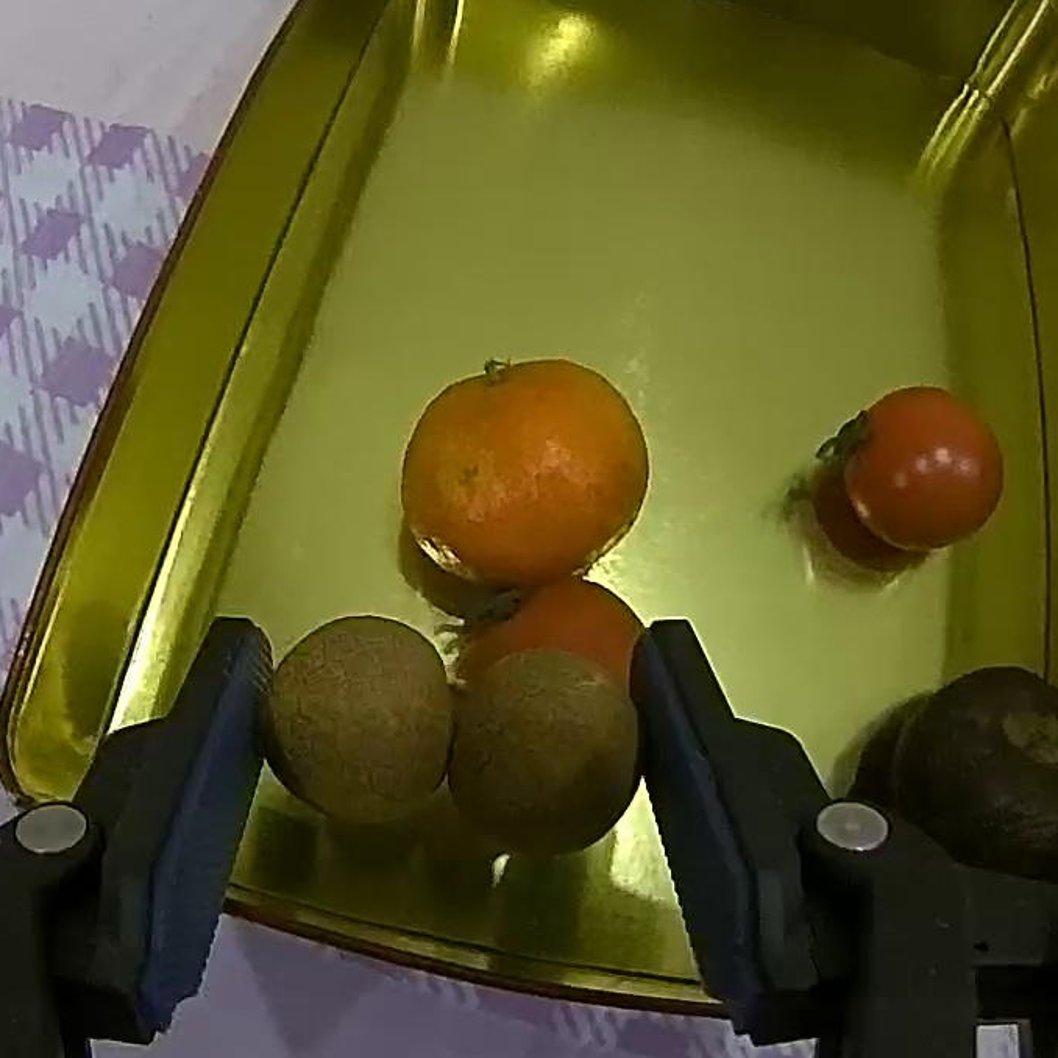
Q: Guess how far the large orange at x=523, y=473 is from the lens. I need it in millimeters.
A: Roughly 144 millimeters
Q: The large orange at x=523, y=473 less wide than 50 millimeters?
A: Yes
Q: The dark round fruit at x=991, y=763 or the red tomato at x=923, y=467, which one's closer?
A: The dark round fruit
